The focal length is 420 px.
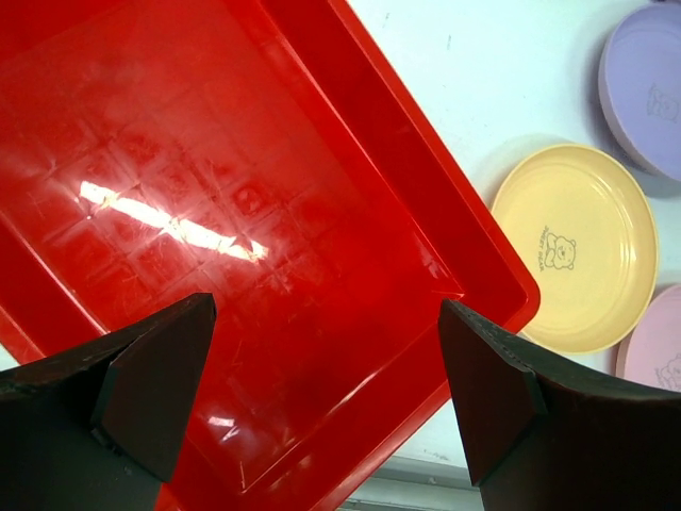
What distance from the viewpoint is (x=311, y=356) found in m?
0.34

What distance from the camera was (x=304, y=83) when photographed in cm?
34.4

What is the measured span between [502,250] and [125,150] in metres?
0.29

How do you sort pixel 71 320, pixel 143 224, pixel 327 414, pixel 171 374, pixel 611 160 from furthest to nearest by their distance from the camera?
pixel 611 160, pixel 327 414, pixel 143 224, pixel 71 320, pixel 171 374

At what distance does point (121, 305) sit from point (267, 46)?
232mm

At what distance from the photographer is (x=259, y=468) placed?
32.2 centimetres

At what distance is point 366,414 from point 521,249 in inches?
8.51

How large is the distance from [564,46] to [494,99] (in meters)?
0.11

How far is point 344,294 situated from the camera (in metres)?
0.34

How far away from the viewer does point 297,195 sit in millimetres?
339

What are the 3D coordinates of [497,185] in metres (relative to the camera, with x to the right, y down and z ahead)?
(0.149, -0.070, 0.395)

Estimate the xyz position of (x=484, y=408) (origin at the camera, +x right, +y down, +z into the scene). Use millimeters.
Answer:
(35, 36, 102)

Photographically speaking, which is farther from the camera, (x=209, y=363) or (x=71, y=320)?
(x=209, y=363)

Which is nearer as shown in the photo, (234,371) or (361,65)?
(361,65)

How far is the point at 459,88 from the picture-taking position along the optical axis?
1.273 feet

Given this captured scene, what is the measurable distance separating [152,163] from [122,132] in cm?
3.0

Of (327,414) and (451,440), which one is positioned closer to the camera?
(327,414)

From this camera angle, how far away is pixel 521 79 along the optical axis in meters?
0.41

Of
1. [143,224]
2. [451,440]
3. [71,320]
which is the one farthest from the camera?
[451,440]

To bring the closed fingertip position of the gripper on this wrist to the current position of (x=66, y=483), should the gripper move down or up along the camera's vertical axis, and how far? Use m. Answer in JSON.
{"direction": "down", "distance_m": 0.024}

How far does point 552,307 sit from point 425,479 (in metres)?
0.20

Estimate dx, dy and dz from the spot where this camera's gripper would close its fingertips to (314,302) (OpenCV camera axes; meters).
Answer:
(-0.015, 0.018, 0.189)

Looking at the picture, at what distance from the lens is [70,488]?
7.6 centimetres

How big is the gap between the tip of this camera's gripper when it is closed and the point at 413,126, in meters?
0.19

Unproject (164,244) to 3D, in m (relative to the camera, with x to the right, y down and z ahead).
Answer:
(-0.132, -0.011, 0.311)

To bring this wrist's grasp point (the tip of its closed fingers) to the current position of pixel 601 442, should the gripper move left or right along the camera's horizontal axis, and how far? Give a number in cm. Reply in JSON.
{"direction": "right", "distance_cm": 4.2}

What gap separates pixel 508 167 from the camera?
0.40 metres
